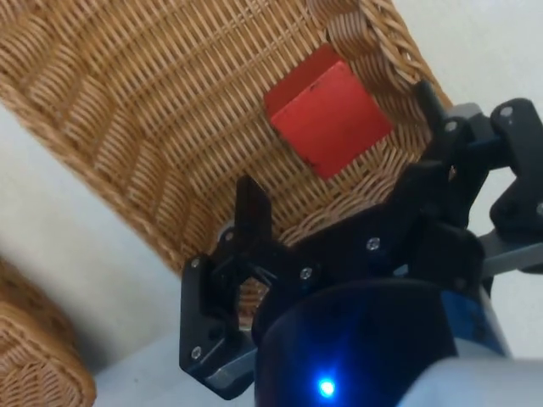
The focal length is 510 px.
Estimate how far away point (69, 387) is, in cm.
38.7
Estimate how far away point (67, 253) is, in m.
0.390
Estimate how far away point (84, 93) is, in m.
0.301
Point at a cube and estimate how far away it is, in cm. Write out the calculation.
Pixel: (327, 109)
Edges: (289, 144), (362, 84)
Span in the image = √((362 − 289)² + (144 − 84)²) = 94 px
True span ≈ 4.9 cm
Distance from the camera = focal length × true span ÷ span in the image = 510 × 4.9 ÷ 94 = 26.6 cm
